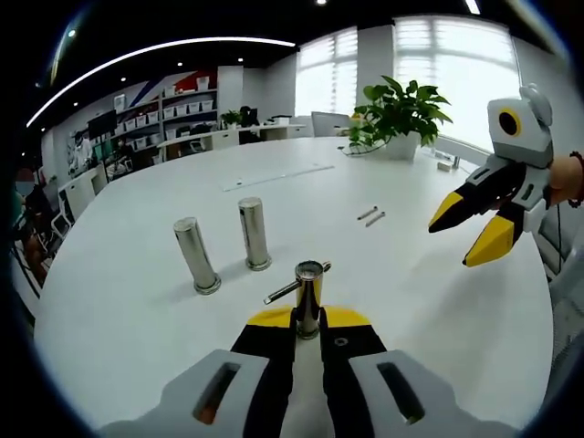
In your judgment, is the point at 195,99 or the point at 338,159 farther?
the point at 195,99

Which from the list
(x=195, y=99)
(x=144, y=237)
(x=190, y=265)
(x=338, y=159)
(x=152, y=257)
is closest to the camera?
(x=190, y=265)

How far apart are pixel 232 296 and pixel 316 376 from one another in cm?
9.4

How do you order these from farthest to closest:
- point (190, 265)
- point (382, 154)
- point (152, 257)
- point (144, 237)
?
1. point (382, 154)
2. point (144, 237)
3. point (152, 257)
4. point (190, 265)

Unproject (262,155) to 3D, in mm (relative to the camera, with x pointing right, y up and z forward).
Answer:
(-145, 230, 629)

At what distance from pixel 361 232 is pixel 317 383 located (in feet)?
0.598

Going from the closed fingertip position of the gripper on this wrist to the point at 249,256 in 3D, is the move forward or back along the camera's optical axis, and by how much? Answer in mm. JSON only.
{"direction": "forward", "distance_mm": 55}

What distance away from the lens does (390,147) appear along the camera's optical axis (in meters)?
0.685

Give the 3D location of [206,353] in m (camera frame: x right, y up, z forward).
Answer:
(-0.068, -0.091, 0.098)

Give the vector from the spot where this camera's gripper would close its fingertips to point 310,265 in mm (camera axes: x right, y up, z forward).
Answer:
(0, 36, -18)

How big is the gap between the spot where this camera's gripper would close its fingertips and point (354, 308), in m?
0.044

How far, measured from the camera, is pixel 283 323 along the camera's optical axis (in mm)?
84

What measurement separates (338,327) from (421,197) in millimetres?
367

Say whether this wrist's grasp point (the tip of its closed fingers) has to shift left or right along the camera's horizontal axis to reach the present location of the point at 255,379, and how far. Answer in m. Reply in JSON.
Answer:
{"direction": "left", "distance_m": 0.019}

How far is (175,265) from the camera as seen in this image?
0.169m

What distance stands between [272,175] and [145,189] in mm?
357

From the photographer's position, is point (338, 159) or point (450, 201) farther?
point (338, 159)

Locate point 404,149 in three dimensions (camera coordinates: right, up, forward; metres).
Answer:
(0.401, 0.292, 0.659)

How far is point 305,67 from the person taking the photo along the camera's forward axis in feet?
10.981

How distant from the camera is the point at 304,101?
3725 mm

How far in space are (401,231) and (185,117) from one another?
5410 mm

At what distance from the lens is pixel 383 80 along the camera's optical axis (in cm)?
204.8

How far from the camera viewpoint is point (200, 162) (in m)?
0.587

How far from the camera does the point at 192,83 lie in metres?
3.499

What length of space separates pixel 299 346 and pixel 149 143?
542.1 cm

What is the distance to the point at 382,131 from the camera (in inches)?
24.93

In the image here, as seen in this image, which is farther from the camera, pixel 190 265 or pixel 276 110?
pixel 276 110
